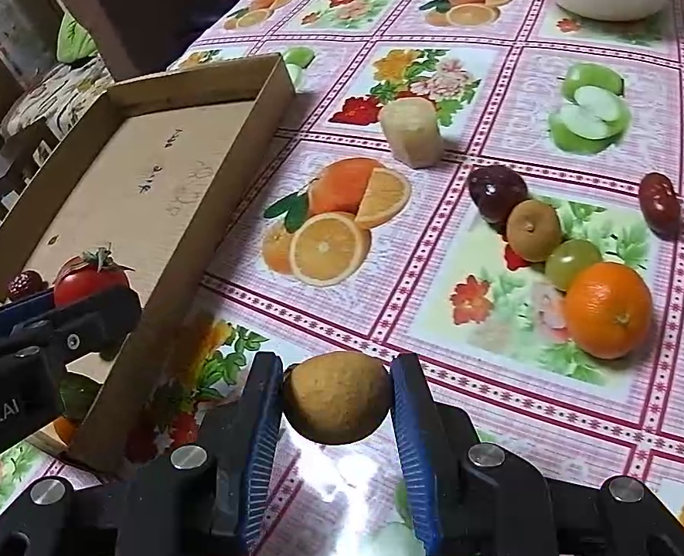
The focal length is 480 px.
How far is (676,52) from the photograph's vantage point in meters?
0.240

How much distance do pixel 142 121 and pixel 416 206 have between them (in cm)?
29.1

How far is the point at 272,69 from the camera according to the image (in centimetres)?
32.6

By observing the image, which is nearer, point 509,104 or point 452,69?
point 509,104

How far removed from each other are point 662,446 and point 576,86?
217mm

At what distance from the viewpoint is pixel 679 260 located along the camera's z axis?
0.176 m

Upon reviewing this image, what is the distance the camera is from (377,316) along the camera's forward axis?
216mm

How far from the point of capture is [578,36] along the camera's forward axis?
27.9cm

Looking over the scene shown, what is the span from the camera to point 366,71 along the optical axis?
33.4 centimetres

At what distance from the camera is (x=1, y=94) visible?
2.359 metres

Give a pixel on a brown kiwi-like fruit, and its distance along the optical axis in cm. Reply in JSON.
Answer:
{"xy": [336, 395], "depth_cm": 10.9}

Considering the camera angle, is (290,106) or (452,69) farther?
(290,106)

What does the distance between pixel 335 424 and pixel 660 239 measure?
0.176 meters

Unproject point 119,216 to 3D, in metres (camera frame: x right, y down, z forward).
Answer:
(-0.163, -0.043, 0.319)

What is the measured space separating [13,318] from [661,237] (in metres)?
0.282

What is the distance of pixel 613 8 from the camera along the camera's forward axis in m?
0.257

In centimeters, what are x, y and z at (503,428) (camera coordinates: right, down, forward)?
(6.1, 5.8, 16.8)

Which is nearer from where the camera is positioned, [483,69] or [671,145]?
[671,145]
